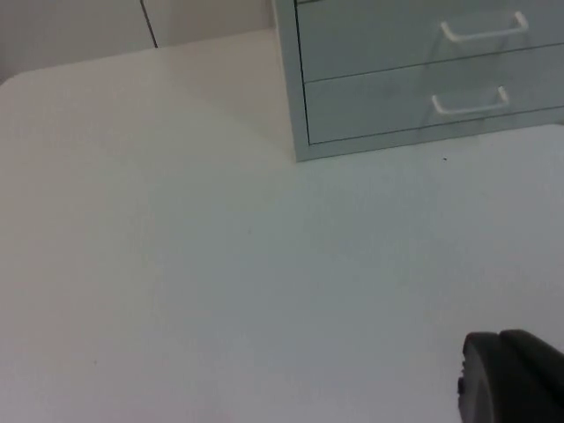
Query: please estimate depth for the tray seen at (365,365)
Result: I'd need a view that shows the tray, and this one doesn't.
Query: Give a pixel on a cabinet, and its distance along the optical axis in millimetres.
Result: (423,79), 509 millimetres
